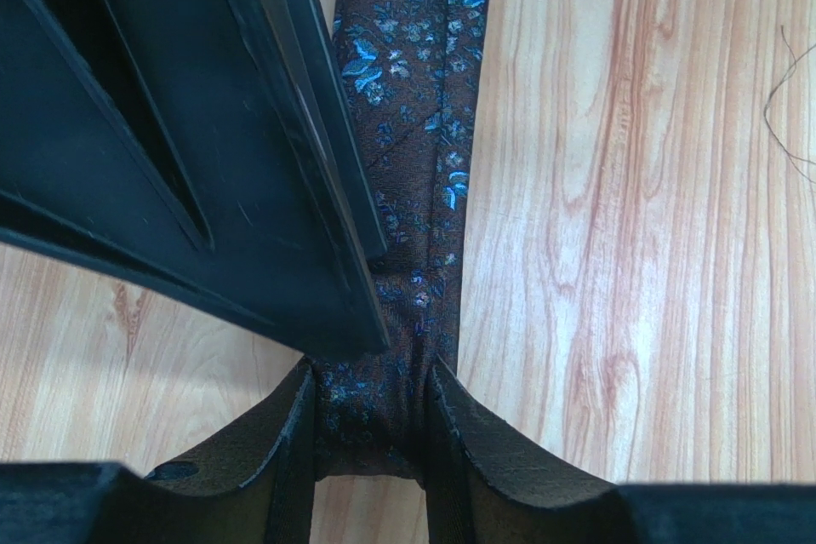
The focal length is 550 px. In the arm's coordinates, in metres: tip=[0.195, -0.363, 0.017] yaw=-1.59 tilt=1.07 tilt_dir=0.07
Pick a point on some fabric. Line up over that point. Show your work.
Fabric: at (373, 415)
Where the gripper would land: (373, 370)
Gap right in the image: about 0.003 m
Gap up in the image: about -0.012 m
Image right, in the arm's axes = (cos(yaw), sin(yaw)) = (cos(-1.59), sin(-1.59)) = (-0.019, -1.000)
Image up, in the arm's axes = (-sin(yaw), cos(yaw)) = (1.000, -0.019)
Move = gap right * image right + gap up * image up = 0.003 * (-0.019, -1.000) + (-0.012) * (1.000, -0.019) = (-0.012, -0.003) m
Target = tip + move = (0.195, -0.363) + (-0.012, -0.003) = (0.183, -0.366) m
Length of the move = sqrt((-0.012)^2 + (-0.003)^2) = 0.012 m
Lined up before moving (within 0.02 m)? 0.012 < 0.02, so yes
